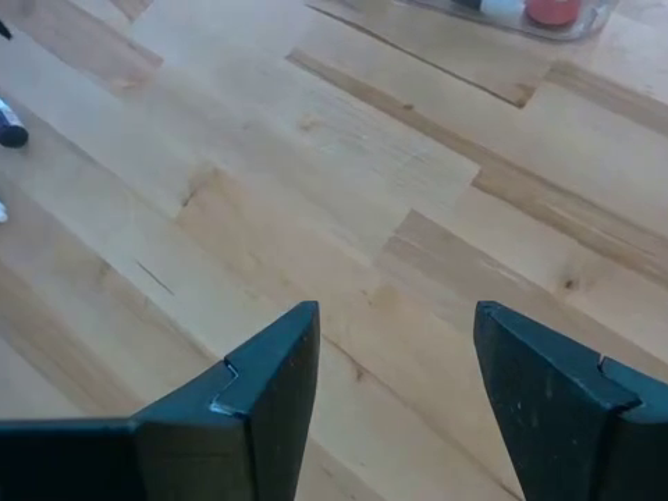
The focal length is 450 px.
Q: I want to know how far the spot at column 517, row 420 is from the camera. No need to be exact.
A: Roughly 3 in.
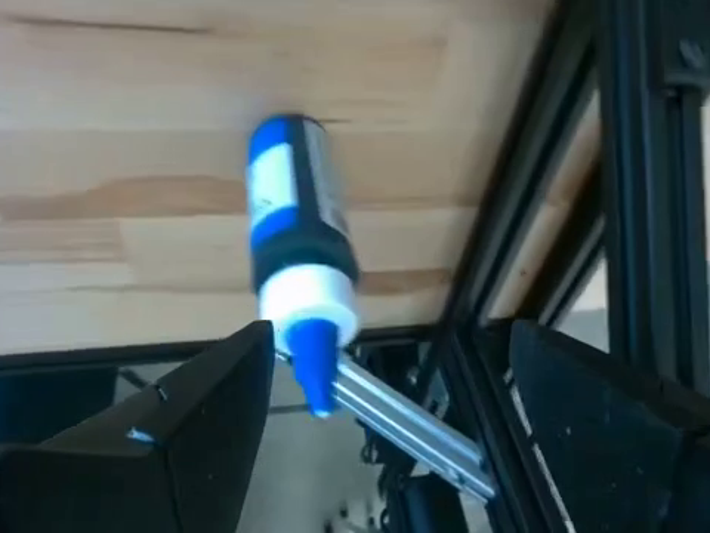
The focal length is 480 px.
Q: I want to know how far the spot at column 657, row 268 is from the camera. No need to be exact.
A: Roughly 5 in.
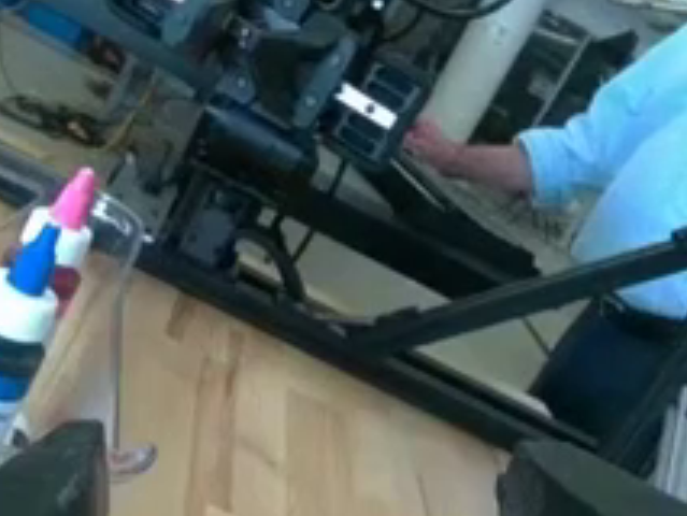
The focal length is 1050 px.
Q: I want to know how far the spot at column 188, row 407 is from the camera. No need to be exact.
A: Roughly 21 in.
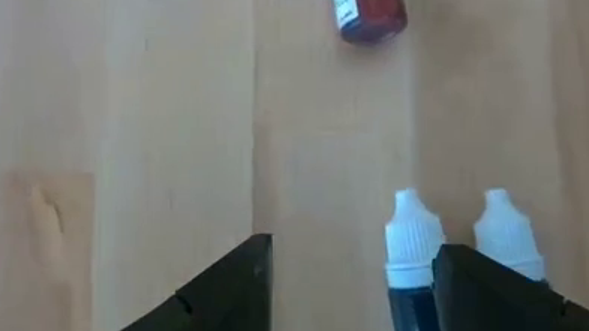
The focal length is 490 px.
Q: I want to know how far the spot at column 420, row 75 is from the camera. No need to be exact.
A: Roughly 6 in.
